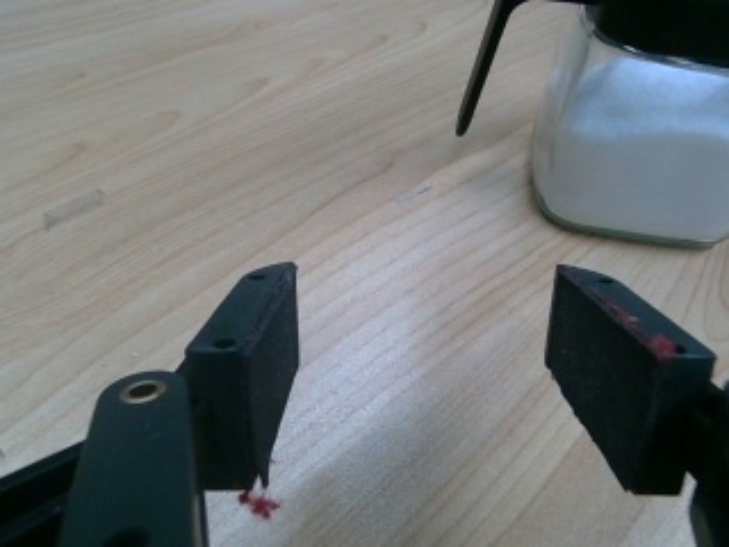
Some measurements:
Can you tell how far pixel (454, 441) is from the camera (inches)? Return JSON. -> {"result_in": 5.0}
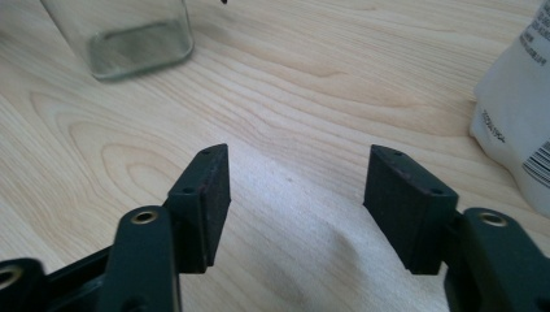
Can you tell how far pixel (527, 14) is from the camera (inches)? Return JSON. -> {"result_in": 9.1}
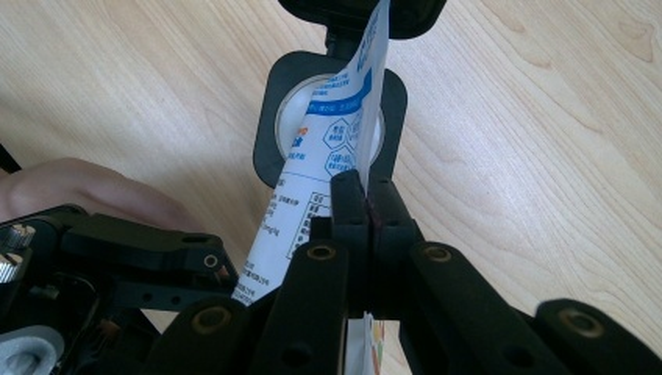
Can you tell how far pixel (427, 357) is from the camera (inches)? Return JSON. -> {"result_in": 2.6}
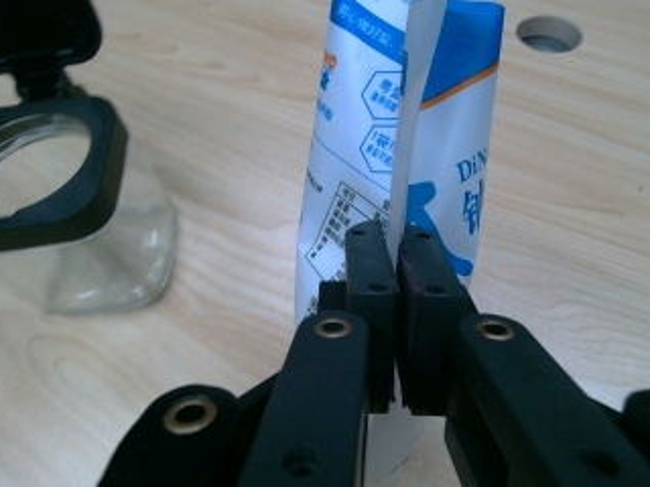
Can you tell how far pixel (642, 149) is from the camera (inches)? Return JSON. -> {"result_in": 10.4}
